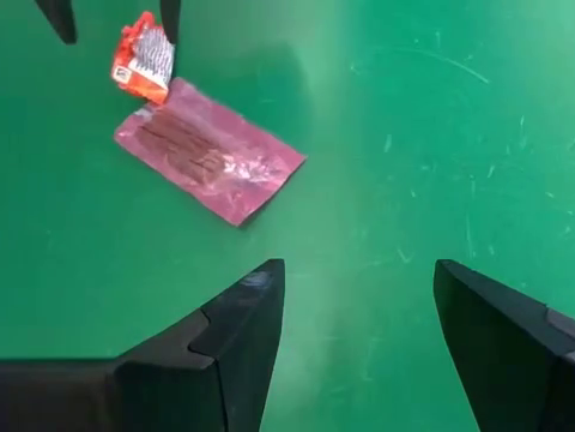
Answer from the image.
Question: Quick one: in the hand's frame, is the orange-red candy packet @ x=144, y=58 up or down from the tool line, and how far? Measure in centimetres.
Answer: Up: 6.3 cm

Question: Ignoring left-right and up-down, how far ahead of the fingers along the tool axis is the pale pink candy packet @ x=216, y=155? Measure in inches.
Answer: 5.3 in

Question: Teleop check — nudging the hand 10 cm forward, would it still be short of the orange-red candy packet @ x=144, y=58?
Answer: Yes

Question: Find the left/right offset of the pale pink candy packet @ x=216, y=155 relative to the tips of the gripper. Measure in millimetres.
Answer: Left: 81 mm

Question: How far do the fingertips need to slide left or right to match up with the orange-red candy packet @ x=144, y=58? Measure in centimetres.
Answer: Left: 13.1 cm

